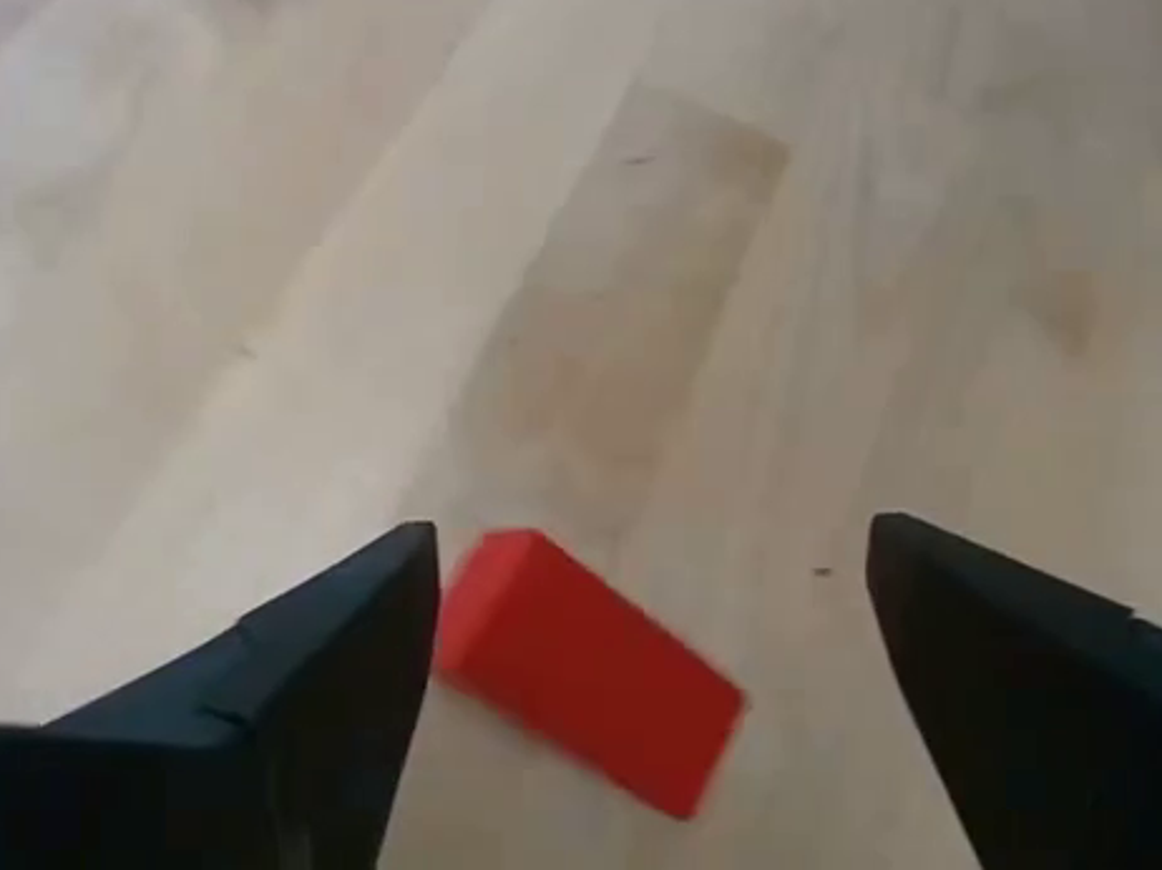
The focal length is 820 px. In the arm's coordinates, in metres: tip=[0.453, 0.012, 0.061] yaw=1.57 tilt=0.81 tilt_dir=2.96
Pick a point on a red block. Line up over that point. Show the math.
Red block: pixel (554, 652)
Going straight down, the gripper lands at: (581, 633)
Offset right in the image ≈ -0.004 m
Offset up in the image ≈ -0.003 m
Image right, in the arm's axes = (cos(yaw), sin(yaw)) = (cos(1.57), sin(1.57)) = (0.001, 1.000)
Image up, in the arm's axes = (-sin(yaw), cos(yaw)) = (-1.000, 0.001)
Move = offset right · image right + offset up · image up = -0.004 · (0.001, 1.000) + (-0.003) · (-1.000, 0.001) = (0.003, -0.004) m
New position = tip + move = (0.453, 0.012) + (0.003, -0.004) = (0.456, 0.008) m
Distance to move = √(0.003² + (-0.004)²) = 0.005 m
Lined up before the move (within 0.02 m)? 0.005 < 0.02, so yes
